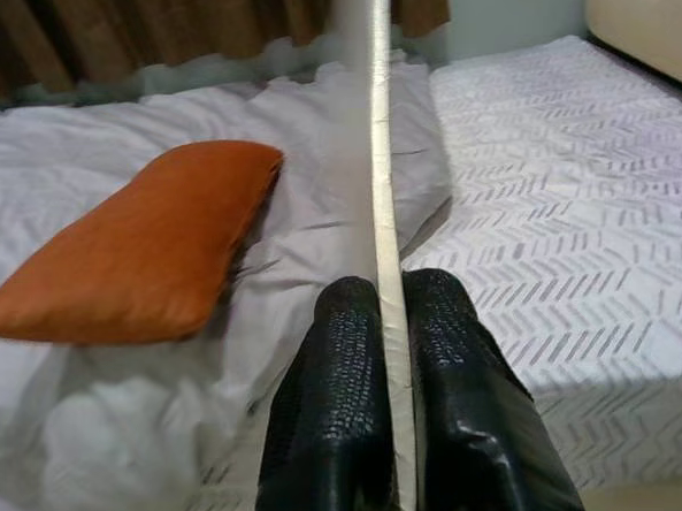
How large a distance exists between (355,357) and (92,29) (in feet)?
4.283

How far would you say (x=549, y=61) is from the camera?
40.66 inches

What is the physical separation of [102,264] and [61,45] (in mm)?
989

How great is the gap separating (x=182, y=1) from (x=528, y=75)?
811mm

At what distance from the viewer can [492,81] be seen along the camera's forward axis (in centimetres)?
100.9

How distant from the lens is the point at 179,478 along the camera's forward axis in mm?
466

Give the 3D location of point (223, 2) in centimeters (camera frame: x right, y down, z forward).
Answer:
(-24.8, -53.3, 98.3)

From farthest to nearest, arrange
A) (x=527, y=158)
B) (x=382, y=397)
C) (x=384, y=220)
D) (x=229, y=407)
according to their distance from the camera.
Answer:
(x=527, y=158) > (x=229, y=407) > (x=384, y=220) > (x=382, y=397)

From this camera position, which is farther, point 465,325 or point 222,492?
point 222,492

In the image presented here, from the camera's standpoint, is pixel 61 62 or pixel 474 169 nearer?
pixel 474 169

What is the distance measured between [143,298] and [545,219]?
0.491 meters

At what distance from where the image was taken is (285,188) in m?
0.760

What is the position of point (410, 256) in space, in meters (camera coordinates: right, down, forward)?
(0.089, 0.001, 0.600)

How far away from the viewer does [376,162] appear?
0.090 m

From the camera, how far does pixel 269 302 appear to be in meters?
0.509

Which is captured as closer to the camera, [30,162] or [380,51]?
[380,51]

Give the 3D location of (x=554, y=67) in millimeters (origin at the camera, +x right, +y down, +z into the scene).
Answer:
(466, -410, 998)

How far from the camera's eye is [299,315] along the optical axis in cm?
49.8

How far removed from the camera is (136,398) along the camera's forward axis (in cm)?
45.9

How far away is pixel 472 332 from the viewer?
0.070m

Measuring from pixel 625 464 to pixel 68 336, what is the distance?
58.4cm

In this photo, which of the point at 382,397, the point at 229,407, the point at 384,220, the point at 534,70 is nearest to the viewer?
the point at 382,397

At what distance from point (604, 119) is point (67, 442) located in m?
0.897
